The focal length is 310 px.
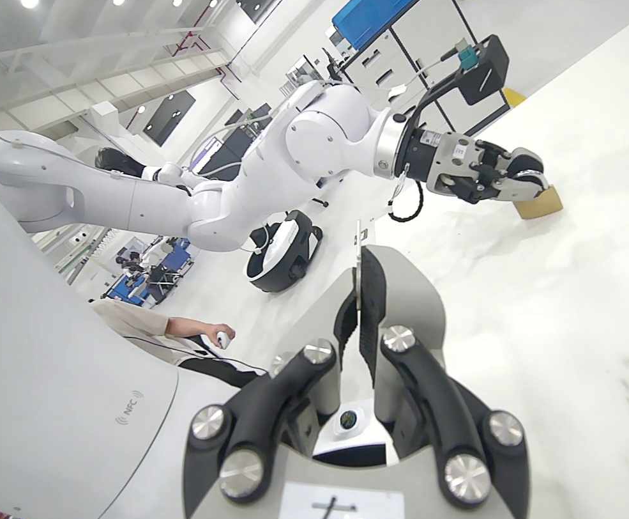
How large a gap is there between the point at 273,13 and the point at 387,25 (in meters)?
4.36

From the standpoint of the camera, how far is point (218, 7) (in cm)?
513.0

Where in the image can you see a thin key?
(357, 243)

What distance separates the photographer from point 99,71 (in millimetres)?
4379

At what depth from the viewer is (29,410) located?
0.29m

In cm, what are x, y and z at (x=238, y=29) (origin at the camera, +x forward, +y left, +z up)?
(525.6, 126.6, 387.9)

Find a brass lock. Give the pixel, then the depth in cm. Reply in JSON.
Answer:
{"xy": [541, 204], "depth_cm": 31.8}

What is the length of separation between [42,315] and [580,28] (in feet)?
10.22

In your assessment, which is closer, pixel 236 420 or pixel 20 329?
pixel 236 420

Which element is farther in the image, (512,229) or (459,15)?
(459,15)

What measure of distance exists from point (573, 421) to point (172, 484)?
0.40 meters

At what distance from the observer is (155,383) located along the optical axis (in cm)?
39.1

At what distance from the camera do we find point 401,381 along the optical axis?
77 mm

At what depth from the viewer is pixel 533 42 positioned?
223.7 cm

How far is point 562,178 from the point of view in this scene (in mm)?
339

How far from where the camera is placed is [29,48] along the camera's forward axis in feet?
10.58

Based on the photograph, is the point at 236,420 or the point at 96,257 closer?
the point at 236,420

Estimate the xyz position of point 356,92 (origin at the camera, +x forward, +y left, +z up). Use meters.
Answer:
(0.359, -0.050, 0.194)

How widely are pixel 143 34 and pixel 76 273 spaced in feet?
11.39
